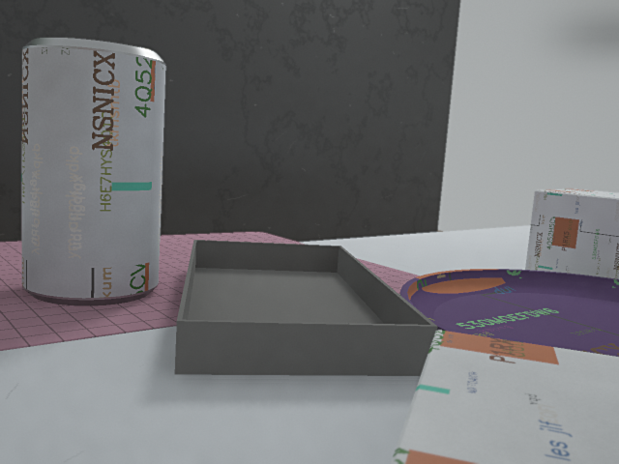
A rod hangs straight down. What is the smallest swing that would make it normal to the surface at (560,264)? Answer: about 90 degrees
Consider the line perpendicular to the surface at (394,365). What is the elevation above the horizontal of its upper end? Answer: about 0 degrees
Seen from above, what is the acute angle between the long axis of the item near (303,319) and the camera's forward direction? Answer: about 9 degrees
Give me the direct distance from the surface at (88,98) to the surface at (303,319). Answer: about 14 cm
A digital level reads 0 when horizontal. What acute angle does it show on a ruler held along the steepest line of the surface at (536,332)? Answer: about 0 degrees
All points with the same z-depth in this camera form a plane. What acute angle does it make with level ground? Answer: about 82 degrees
